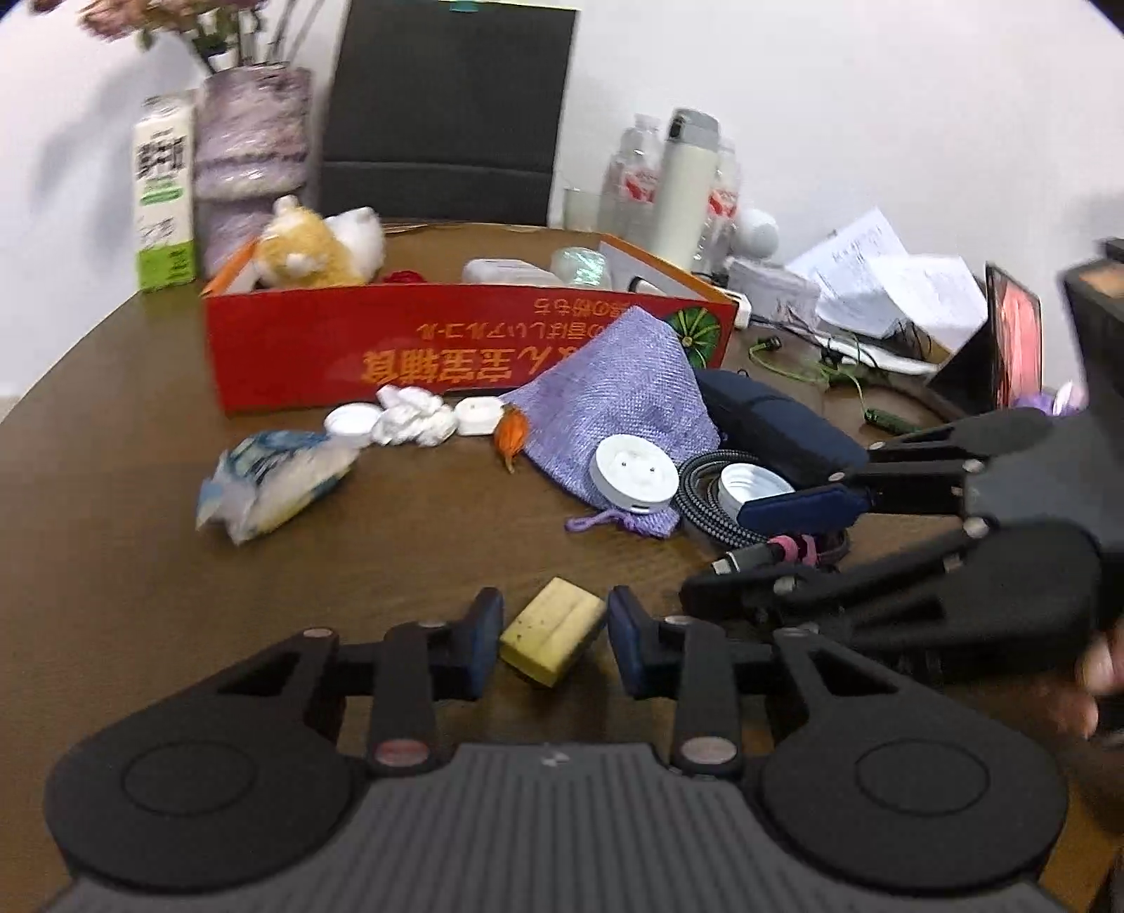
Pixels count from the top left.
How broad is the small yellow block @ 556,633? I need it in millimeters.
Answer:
22 millimeters
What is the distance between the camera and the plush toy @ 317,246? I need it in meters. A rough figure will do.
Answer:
0.31 meters
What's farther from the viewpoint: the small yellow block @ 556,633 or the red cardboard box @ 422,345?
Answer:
the red cardboard box
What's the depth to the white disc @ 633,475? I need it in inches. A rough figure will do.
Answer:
9 inches
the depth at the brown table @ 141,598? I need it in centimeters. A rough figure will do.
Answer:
15 centimeters
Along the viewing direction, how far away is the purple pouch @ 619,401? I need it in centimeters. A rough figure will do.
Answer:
25 centimeters
